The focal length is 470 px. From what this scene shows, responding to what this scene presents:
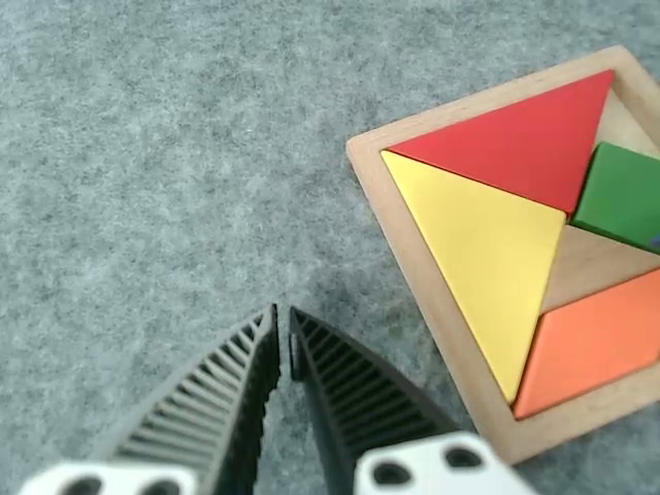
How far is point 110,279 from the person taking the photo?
179mm

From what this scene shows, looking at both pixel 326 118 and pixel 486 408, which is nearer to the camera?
pixel 486 408

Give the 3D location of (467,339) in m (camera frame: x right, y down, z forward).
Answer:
(0.049, 0.032, 0.154)

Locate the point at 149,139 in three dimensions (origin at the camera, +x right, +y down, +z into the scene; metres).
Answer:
(-0.071, -0.043, 0.196)

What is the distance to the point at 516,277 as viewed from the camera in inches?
6.30

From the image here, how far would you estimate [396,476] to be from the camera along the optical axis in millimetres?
72

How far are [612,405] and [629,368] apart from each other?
13mm

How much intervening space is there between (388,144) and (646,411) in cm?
12.5

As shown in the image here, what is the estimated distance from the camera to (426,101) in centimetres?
19.8

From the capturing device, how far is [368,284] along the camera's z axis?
0.577 ft

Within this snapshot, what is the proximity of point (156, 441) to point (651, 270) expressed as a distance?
163mm

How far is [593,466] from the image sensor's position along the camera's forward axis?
0.148m

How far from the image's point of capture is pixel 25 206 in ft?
0.620

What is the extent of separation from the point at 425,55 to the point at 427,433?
0.558ft

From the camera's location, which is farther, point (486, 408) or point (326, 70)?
point (326, 70)

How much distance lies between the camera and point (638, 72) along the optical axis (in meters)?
0.189

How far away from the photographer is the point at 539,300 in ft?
0.516

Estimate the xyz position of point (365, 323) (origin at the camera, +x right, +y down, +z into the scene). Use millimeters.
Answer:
(17, 30, 171)

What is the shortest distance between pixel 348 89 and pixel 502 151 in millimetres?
69

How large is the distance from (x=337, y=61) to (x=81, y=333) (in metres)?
0.151
